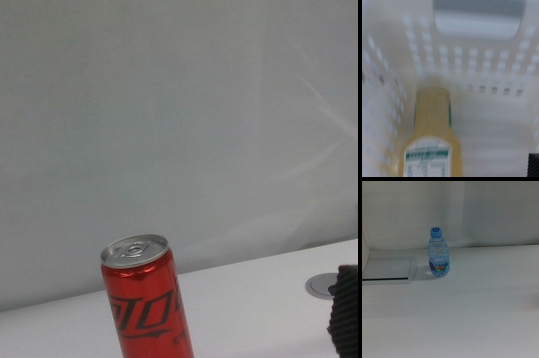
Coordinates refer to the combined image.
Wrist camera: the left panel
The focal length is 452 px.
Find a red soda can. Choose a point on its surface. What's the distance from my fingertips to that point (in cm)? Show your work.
Where the fingertips would meet: at (151, 305), depth ~ 11.9 cm
Red soda can: at (145, 295), depth ~ 30.5 cm
Forward = object depth - fingertip depth = 30.5 - 11.9 = 18.6 cm
Right of the fingertips ~ 0.7 cm
Down from the fingertips ~ 4.4 cm
Distance = sqrt(forward**2 + right**2 + down**2) = sqrt(18.6**2 + 0.7**2 + 4.4**2) = 19.1 cm
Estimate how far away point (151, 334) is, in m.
0.314
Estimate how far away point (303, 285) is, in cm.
51.3
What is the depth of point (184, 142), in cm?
57.7
